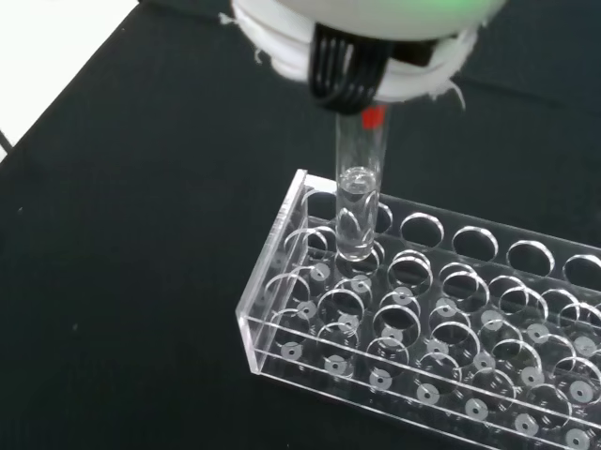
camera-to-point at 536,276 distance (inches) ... 12.9
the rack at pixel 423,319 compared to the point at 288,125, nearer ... rack at pixel 423,319
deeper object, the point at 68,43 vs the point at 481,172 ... point at 68,43
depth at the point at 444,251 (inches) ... 13.1
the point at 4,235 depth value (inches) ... 13.6
